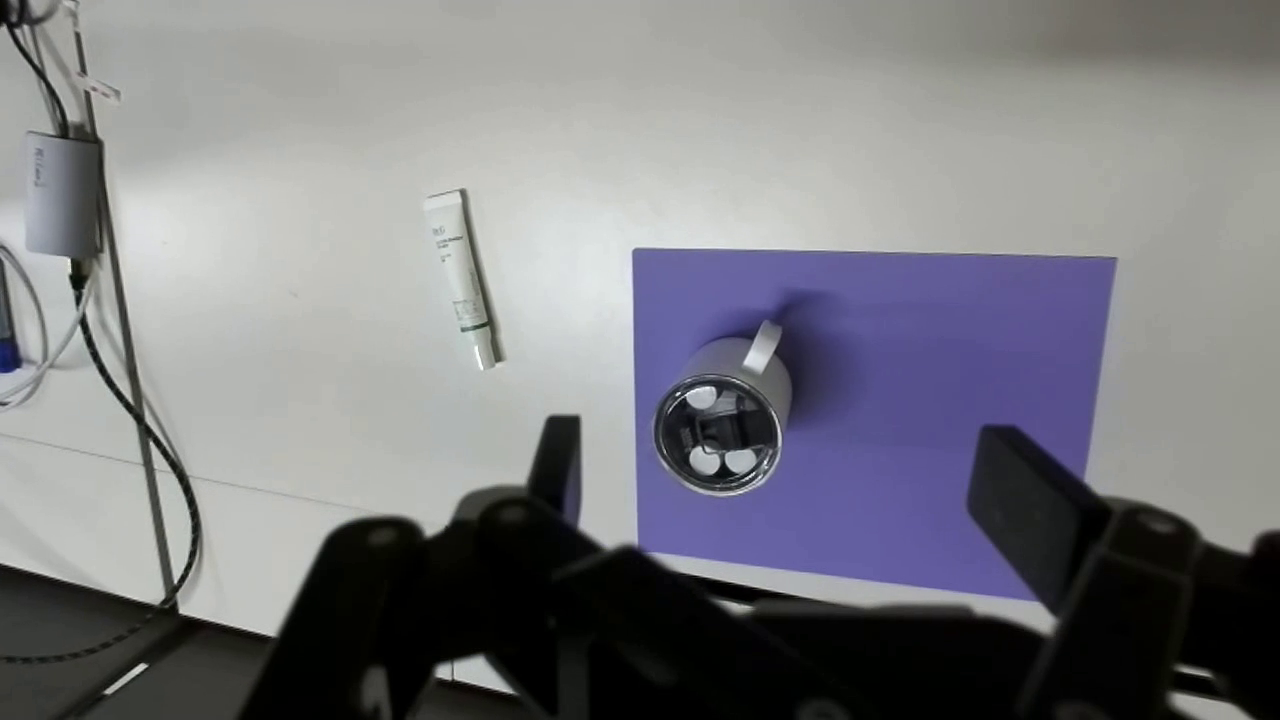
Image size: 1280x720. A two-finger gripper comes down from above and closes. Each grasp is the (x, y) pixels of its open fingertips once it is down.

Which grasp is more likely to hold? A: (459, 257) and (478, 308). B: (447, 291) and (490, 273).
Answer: B

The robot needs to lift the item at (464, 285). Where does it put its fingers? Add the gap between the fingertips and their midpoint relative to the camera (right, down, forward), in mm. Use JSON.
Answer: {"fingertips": [[449, 296], [491, 282]], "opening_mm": 41, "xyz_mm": [-142, -61, 596]}

